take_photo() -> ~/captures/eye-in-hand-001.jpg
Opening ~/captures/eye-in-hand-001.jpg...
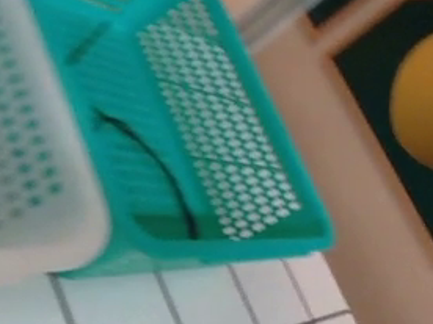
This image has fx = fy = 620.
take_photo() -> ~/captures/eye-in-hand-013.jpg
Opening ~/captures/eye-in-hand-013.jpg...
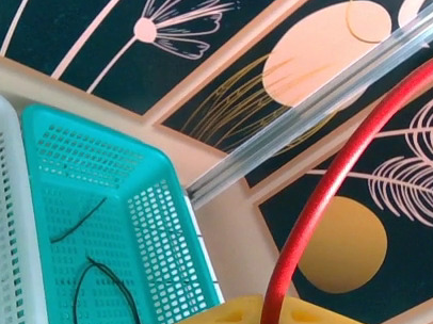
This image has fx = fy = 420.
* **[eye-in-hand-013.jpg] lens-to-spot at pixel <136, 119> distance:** 723mm
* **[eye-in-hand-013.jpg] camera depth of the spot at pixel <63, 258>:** 574mm
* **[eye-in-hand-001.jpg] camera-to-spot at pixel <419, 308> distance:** 741mm
